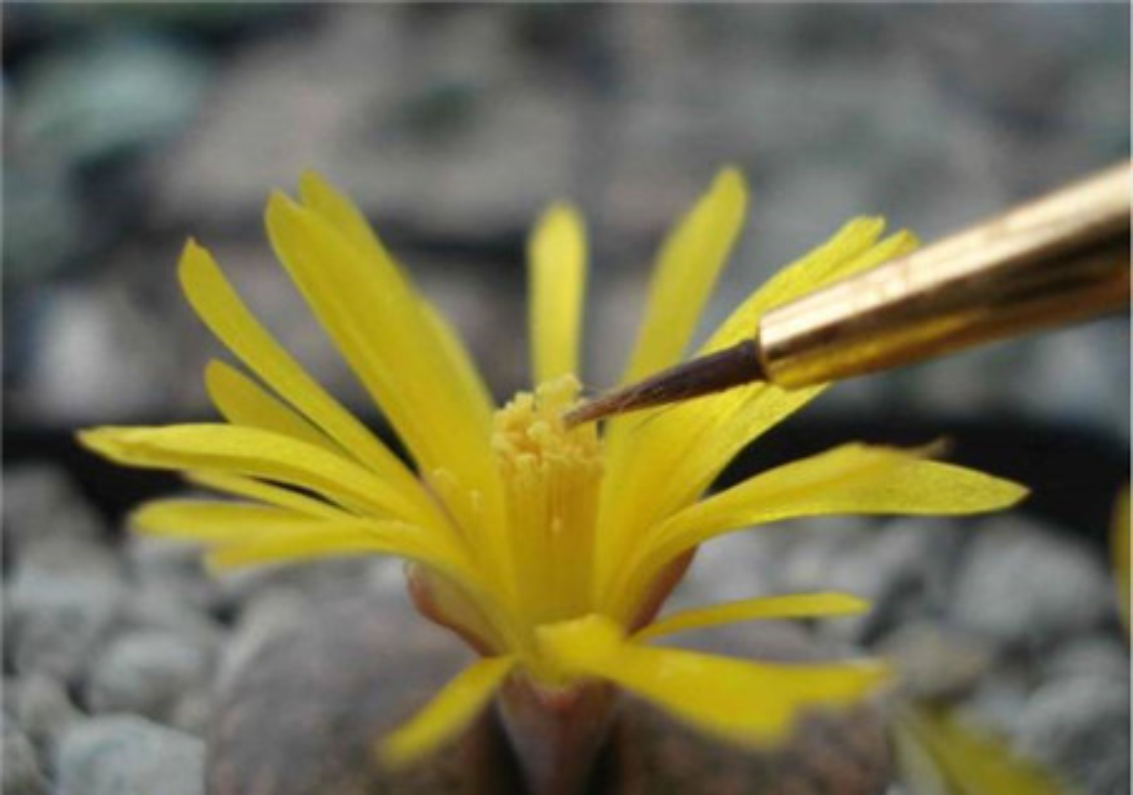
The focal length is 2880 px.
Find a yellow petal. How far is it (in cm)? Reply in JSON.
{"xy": [834, 496], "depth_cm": 8.2}
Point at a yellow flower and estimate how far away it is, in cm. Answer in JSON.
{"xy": [519, 471], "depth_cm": 8.3}
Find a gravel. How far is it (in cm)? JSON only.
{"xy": [1028, 584], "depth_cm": 11.5}
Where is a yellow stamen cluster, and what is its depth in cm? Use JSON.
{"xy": [547, 501], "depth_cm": 8.3}
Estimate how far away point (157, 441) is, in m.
0.079
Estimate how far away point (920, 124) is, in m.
0.154
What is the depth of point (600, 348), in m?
0.135
